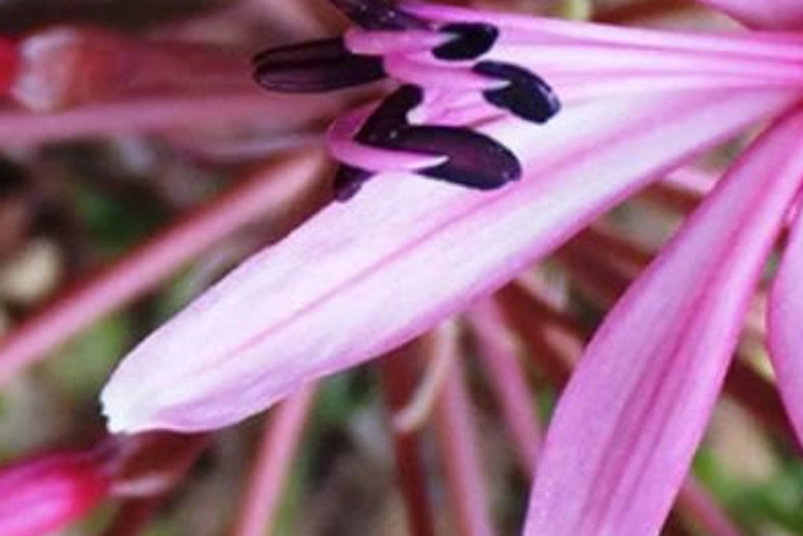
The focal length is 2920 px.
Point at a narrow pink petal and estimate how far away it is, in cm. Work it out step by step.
Location: (402, 261)
Endpoints: (109, 414), (763, 90)
Apparent size = √((763 - 109)² + (414 - 90)²) = 730 px
Physical size ≈ 3.6 cm
Depth = focal length × physical size / apparent size = 2920 × 3.6 / 730 = 14.4 cm
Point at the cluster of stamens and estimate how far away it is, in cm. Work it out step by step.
Location: (414, 98)
Endpoints: (276, 45), (549, 119)
Apparent size = √((549 - 276)² + (119 - 45)²) = 283 px
Physical size ≈ 1.4 cm
Depth = focal length × physical size / apparent size = 2920 × 1.4 / 283 = 14.4 cm
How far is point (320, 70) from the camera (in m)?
0.155
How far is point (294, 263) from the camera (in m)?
0.144
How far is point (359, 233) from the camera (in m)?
0.145
